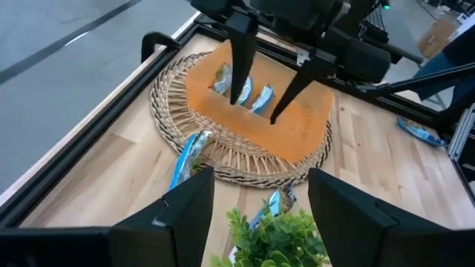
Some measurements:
Input: Forward distance along the approach axis, fingertips to the plant @ <277, 234> (cm)? Roughly is fine.
Output: The along-axis distance from the fingertips to the plant @ <277, 234> works out to 7 cm.
Input: For the gripper to line up with the plant @ <277, 234>, what vertical move in the gripper's own frame is needed (cm)? Roughly is fine.
Output: To bring the jaws onto the plant @ <277, 234> vertically in the wrist view, the gripper should travel 9 cm down.
Input: right shift needed to reach the plant @ <277, 234>? Write 1 for yes and 0 for no.
Output: 1
